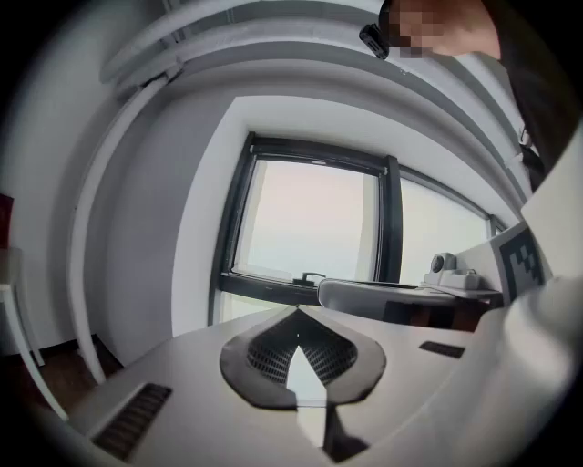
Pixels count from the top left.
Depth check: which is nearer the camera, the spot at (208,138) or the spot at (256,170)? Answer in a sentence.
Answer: That's the spot at (208,138).
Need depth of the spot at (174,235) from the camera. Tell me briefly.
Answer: 0.388 m or so.
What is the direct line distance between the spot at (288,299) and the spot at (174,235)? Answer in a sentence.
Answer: That's roughly 0.545 m.
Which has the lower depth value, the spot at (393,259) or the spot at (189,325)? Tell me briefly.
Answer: The spot at (189,325), I think.
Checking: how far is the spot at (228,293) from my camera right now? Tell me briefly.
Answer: Approximately 0.649 m.
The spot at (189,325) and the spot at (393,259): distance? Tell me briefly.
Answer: About 1.027 m.
